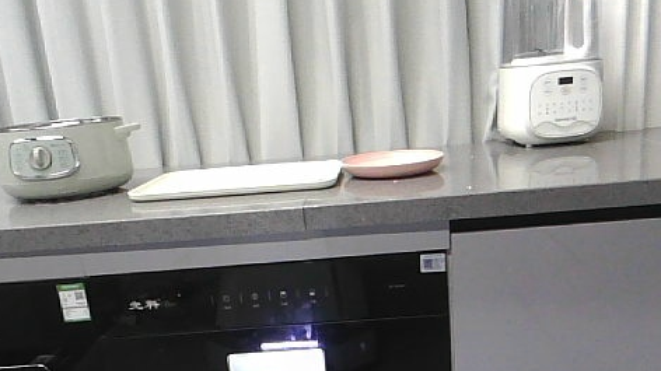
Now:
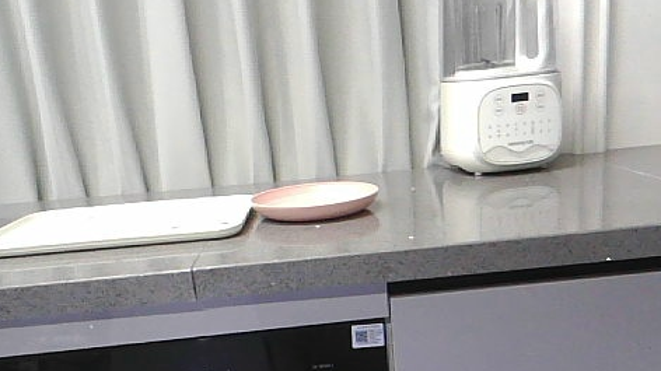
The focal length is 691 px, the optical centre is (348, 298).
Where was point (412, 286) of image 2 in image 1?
[469, 224]
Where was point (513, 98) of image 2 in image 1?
[560, 81]
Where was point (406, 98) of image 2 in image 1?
[470, 83]
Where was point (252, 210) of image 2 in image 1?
[342, 170]
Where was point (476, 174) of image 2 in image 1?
[527, 146]
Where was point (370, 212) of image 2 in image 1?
[436, 172]
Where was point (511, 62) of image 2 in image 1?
[560, 51]
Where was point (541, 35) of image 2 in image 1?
[586, 28]
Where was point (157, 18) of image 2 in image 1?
[265, 17]
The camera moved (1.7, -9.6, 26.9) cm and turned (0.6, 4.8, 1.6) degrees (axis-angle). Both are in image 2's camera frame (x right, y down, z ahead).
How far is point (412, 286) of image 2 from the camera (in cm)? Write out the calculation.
Same point in image 1: (469, 224)
Lens distortion: small
Without the rotation = (469, 224) rotated by (-0.6, -4.8, -1.6) degrees = (408, 230)
Parallax in y = 230 - 286 = -56 px
Pixels from centre = 230 - 298 = -68 px
Depth = (focal length × move down - pixels from centre × move ahead) / parallax = (691 × (-9.6) - (-68) × 26.9) / (-56) = (-6633.6 - (-1829.2)) / (-56) = -4804.4 / (-56) = 85.8 cm
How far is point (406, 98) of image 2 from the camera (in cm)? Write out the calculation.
Same point in image 1: (470, 83)
Lens distortion: small
Without the rotation = (470, 83) rotated by (-0.6, -4.8, -1.6) degrees = (405, 91)
Parallax in y = 91 - 98 = -7 px, too small to triangulate
Depth ≈ 140.2 cm
